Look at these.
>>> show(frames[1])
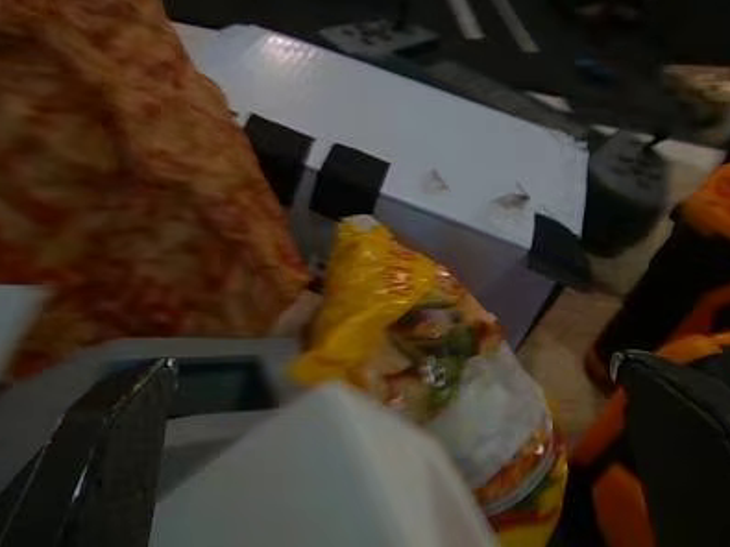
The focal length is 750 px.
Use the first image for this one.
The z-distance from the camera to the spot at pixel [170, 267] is 26.5 cm.
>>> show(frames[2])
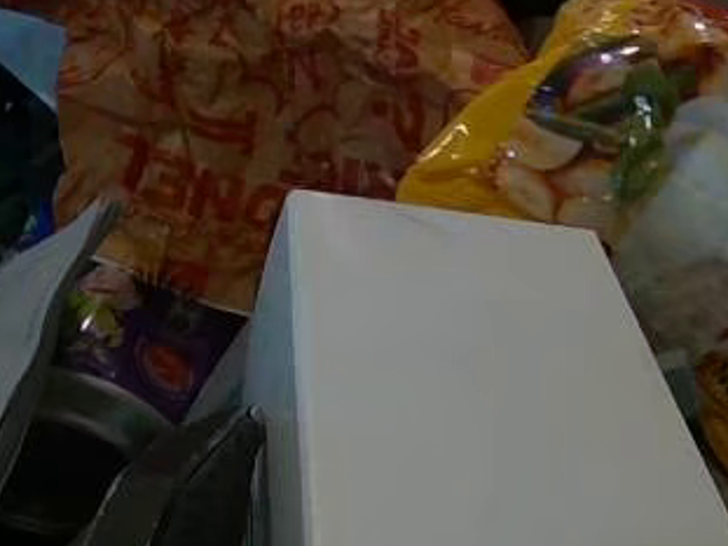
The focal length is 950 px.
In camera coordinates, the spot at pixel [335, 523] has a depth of 9.5 cm.
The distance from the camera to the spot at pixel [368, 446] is 10.2 cm.
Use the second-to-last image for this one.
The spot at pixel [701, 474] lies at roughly 8.5 cm from the camera.
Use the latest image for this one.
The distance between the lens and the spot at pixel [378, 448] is 10.2 cm.
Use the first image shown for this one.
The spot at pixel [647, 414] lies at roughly 9.9 cm from the camera.
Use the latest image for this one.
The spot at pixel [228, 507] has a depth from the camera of 9.1 cm.
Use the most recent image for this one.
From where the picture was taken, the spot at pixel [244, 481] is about 9.5 cm away.
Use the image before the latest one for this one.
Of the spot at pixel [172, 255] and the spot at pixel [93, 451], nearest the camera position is the spot at pixel [93, 451].
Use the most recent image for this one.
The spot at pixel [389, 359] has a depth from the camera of 11.2 cm.
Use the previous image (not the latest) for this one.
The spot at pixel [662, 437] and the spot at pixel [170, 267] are 20.2 cm apart.
